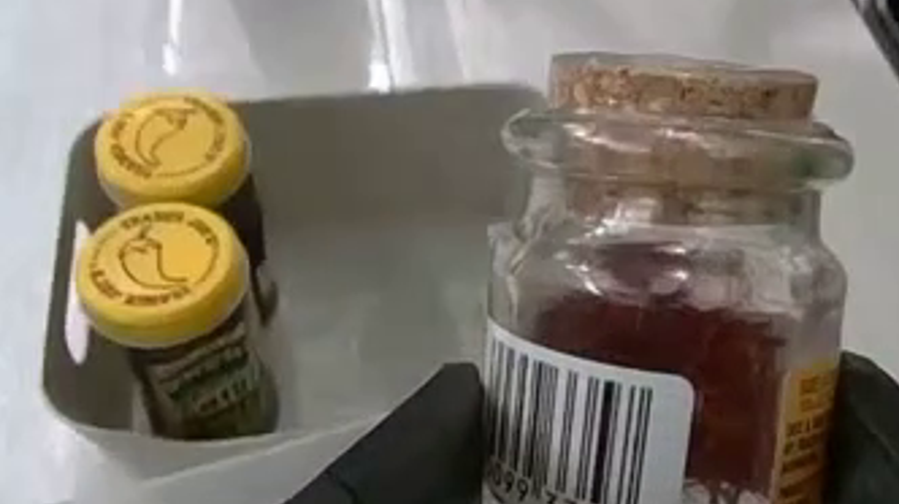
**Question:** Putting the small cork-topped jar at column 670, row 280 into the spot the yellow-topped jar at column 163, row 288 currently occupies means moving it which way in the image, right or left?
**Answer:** Left

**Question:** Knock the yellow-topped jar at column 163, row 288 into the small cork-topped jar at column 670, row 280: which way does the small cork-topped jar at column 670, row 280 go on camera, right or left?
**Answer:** Right

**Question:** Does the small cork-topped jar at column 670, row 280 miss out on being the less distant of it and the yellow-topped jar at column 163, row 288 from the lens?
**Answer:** No

